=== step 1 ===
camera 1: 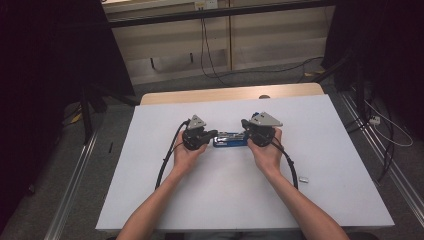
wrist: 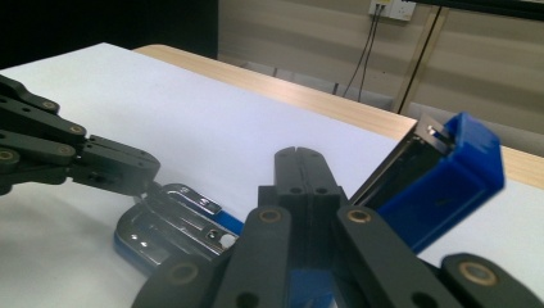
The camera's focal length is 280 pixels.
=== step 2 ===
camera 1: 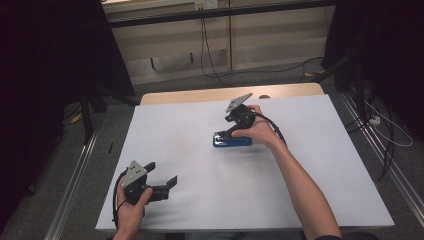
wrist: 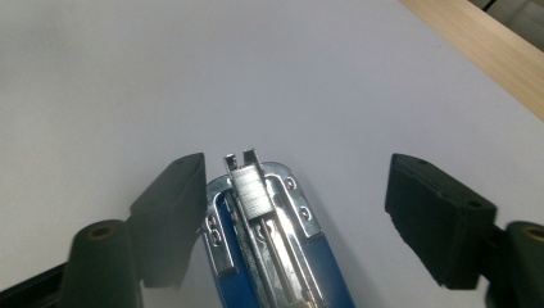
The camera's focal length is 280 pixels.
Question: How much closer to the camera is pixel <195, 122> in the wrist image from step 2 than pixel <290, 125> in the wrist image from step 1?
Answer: 107 millimeters

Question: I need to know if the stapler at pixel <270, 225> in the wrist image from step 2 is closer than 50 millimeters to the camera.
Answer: no

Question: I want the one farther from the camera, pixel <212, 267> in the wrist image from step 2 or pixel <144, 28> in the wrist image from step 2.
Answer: pixel <144, 28> in the wrist image from step 2

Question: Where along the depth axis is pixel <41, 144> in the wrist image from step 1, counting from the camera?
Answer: around 130 millimeters

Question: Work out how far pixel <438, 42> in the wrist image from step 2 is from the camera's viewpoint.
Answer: around 228 millimeters

